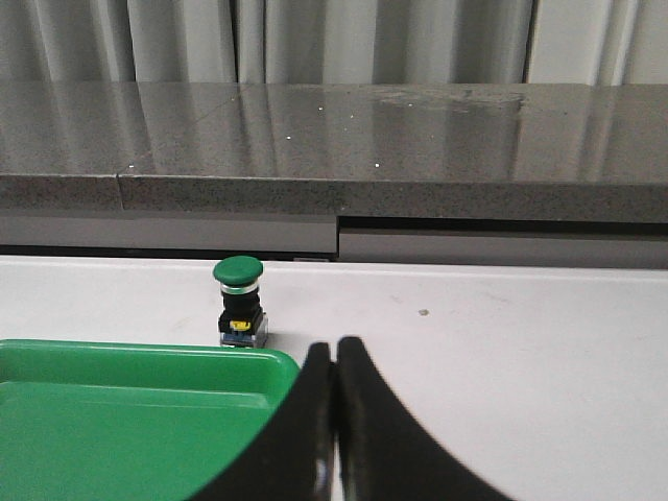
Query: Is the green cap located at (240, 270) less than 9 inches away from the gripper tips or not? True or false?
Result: False.
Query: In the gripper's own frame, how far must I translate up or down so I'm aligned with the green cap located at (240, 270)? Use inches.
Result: Down 3.5 inches.
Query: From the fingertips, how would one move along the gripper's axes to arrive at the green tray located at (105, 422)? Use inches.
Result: Left 6.2 inches, then down 6.7 inches, then forward 7.4 inches.
